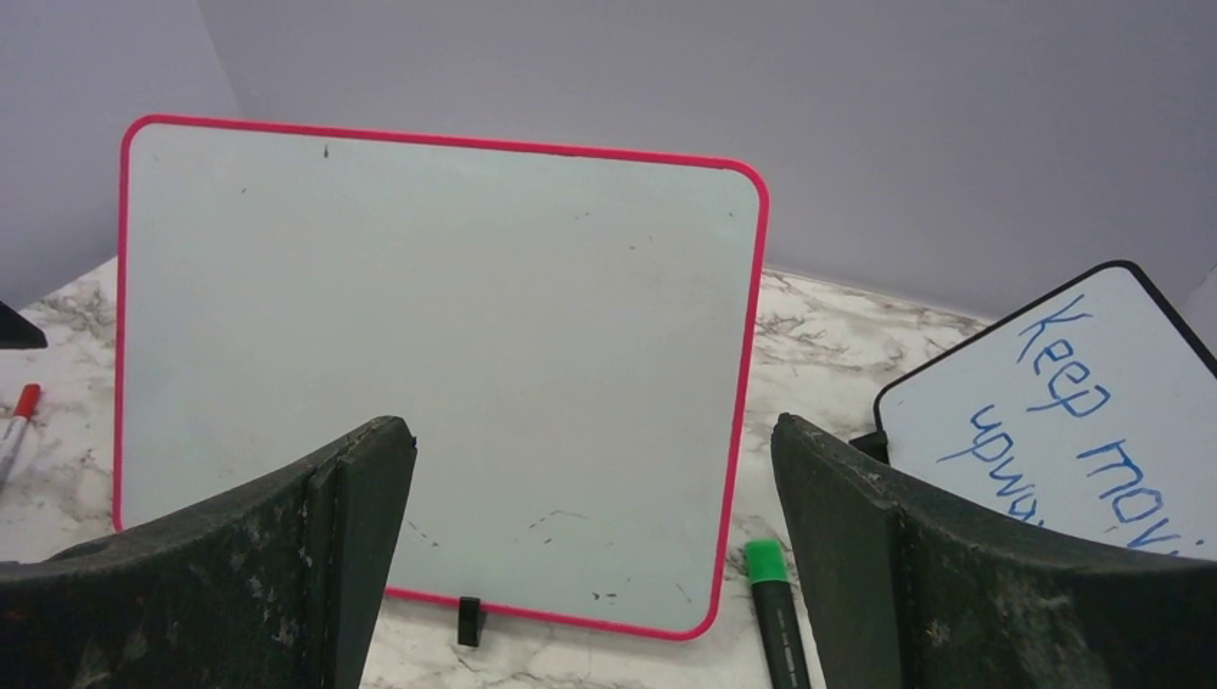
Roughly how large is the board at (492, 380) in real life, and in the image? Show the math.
Actual span ≈ 41.5 cm
Edge pixels: (118, 346), (743, 403)
Span in the image = √((743 - 118)² + (403 - 346)²) = 628 px
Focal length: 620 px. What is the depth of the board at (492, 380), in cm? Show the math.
Depth = focal length · actual span / span in the image = 620 · 41.5 / 628 = 41.0 cm
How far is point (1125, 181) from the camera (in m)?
0.557
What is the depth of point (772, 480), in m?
0.513
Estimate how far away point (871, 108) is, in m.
0.595
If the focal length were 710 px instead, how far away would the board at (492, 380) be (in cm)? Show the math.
Depth = focal length · actual span / span in the image = 710 · 41.5 / 628 = 46.9 cm
